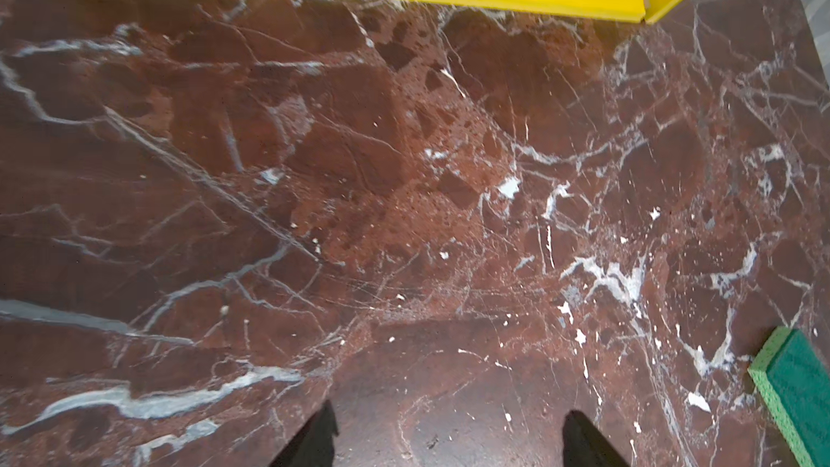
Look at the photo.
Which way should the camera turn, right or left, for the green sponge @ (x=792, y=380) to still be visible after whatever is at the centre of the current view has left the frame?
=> right
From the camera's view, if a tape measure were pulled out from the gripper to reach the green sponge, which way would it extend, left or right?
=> right
